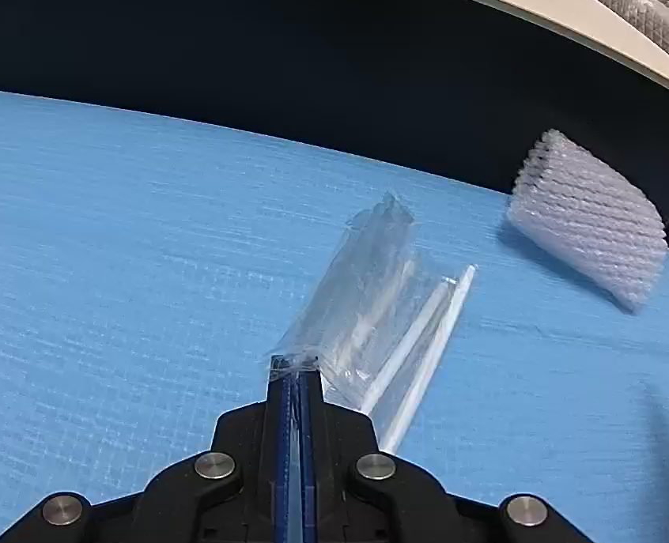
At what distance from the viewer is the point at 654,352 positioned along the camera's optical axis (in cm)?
20.0

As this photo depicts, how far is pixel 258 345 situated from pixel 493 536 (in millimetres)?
103

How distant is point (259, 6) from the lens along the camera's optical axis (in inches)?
7.33

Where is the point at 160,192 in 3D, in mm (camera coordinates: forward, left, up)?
(192, 72, 33)

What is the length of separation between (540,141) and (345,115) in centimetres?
9.7

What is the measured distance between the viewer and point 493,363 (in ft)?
0.570

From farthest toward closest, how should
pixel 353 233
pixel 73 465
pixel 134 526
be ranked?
pixel 353 233 → pixel 73 465 → pixel 134 526

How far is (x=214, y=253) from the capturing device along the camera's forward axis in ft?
0.583

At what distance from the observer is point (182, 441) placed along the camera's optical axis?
129 mm

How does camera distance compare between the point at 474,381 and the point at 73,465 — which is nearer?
the point at 73,465

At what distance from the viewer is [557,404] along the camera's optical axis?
168mm

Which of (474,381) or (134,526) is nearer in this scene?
(134,526)

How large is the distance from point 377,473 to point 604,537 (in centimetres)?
12.0

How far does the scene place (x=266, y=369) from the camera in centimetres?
15.2

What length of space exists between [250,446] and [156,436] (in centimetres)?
5.5

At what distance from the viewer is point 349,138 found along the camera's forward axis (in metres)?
0.230

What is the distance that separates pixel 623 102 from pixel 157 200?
8.72 inches

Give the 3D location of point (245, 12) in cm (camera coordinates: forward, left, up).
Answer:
(18.9, 3.7, 11.3)

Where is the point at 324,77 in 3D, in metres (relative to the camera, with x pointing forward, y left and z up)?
(0.208, 0.004, 0.088)

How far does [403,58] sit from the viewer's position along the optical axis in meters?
0.198

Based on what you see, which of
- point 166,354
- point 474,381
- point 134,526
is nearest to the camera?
point 134,526

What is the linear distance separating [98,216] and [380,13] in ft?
0.472

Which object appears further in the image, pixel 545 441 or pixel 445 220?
pixel 445 220
